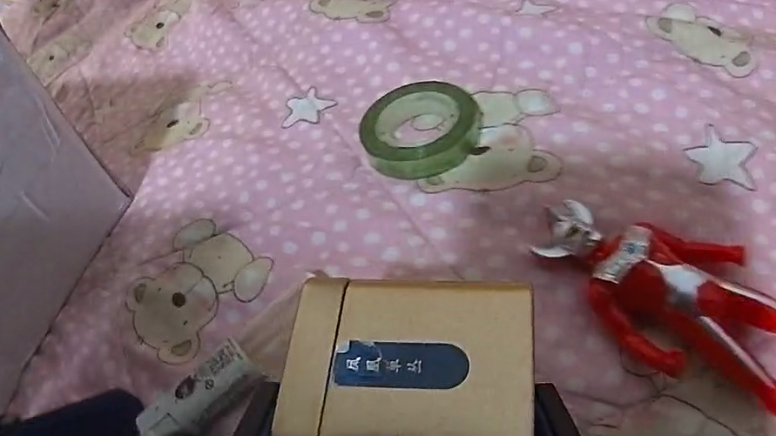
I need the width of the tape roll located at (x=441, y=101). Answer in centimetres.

4.7 cm wide.

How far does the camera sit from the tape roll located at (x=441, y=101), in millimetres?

It's about 212 mm away.

